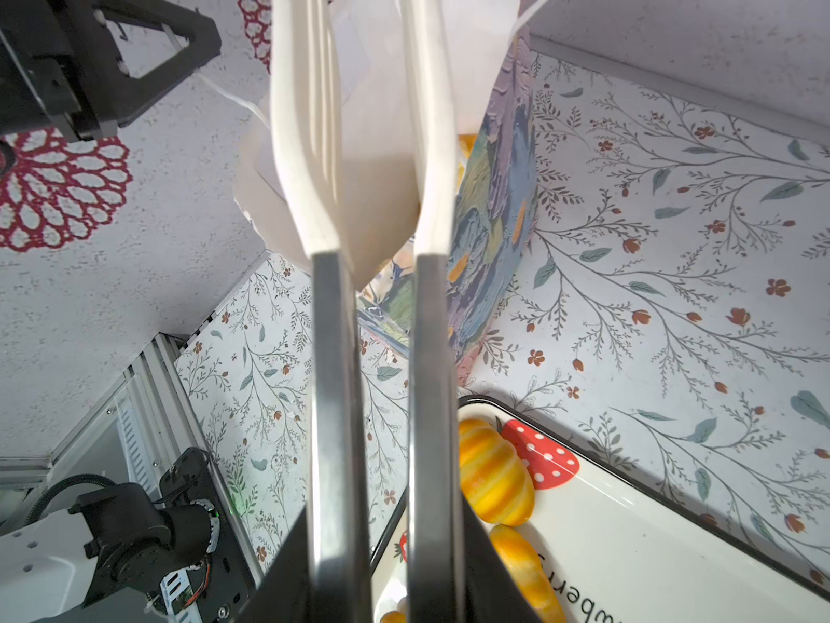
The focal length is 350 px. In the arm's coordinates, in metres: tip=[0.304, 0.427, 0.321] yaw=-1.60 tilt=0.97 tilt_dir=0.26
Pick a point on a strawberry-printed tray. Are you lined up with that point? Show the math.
Strawberry-printed tray: at (635, 565)
Where the gripper would land, going straight down: (493, 486)
Offset right in the image ≈ 0.100 m
Offset up in the image ≈ -0.056 m
Image right, in the arm's axes = (cos(yaw), sin(yaw)) = (cos(-1.60), sin(-1.60)) = (-0.029, -1.000)
Image up, in the arm's axes = (-sin(yaw), cos(yaw)) = (1.000, -0.029)
Move = offset right × image right + offset up × image up = 0.100 × (-0.029, -1.000) + (-0.056) × (1.000, -0.029) = (-0.059, -0.098) m
Target = tip + move = (0.304, 0.427) + (-0.059, -0.098) = (0.245, 0.329) m
Distance to move = √((-0.059)² + (-0.098)²) = 0.114 m
Lined up (within 0.02 m)? 0.114 ≥ 0.02, so no
